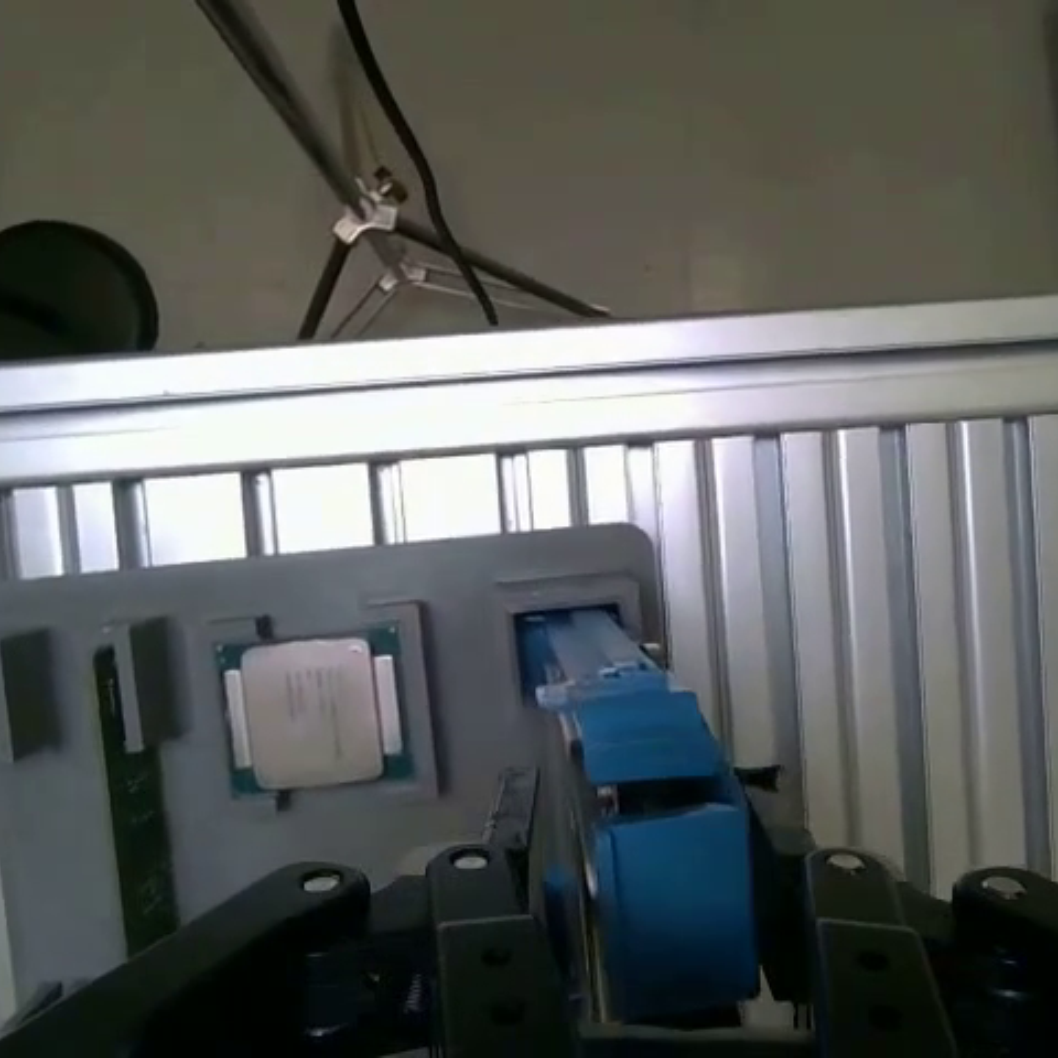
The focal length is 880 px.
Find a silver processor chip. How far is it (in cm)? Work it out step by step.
Position in the image: (311, 693)
Edges: (304, 642), (319, 785)
Size in pixels = √((319 − 304)² + (785 − 642)²) = 144 px
Real size ≈ 4.2 cm
Depth = focal length × real size ÷ size in pixels = 880 × 4.2 ÷ 144 = 25.7 cm
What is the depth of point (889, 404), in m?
0.274
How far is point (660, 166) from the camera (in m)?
1.085
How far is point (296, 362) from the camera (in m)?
0.270
